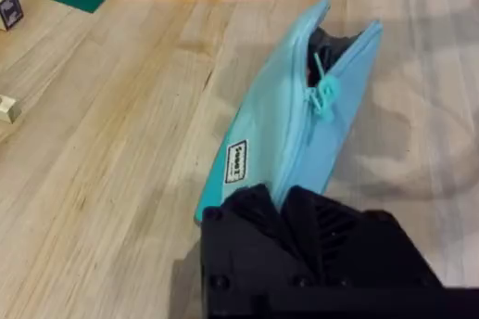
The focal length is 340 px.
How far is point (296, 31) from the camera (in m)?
0.232
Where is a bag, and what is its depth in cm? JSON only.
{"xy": [282, 137], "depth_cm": 21.0}
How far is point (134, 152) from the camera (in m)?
0.288
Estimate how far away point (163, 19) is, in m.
0.385
